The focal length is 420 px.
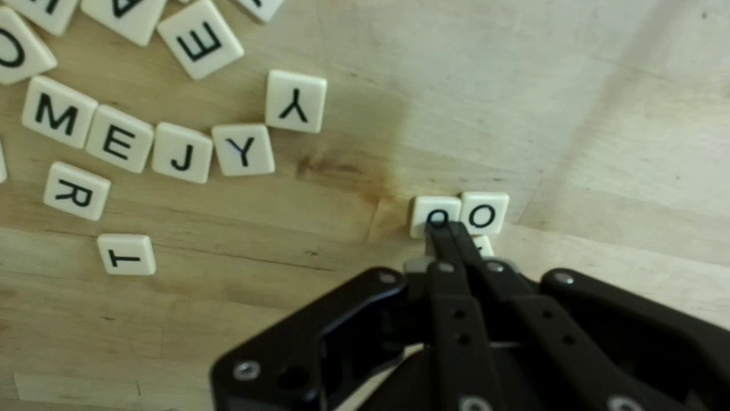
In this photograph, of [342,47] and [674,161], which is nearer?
[342,47]

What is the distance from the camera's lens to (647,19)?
0.444 feet

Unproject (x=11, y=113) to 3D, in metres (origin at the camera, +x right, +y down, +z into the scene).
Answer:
(-0.118, -0.031, 0.139)

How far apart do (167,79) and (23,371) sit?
0.587ft

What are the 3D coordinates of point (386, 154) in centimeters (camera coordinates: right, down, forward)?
(0.7, -2.0, 15.6)

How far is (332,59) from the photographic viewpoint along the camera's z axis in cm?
13.6

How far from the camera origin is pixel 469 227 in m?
0.17

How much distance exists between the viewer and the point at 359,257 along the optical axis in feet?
0.60

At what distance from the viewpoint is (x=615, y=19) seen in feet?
0.44

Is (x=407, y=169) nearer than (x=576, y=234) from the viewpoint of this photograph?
Yes

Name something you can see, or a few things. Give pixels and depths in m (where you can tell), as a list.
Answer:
- partly covered tile [430, 213]: 0.168 m
- mostly hidden tile [484, 245]

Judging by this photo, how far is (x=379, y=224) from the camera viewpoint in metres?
0.17

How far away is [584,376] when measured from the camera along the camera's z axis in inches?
2.96

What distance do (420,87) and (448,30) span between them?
0.02 meters

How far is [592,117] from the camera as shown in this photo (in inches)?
6.03

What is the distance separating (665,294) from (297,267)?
181 mm

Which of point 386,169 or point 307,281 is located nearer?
point 386,169

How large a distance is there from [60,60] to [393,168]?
0.372ft
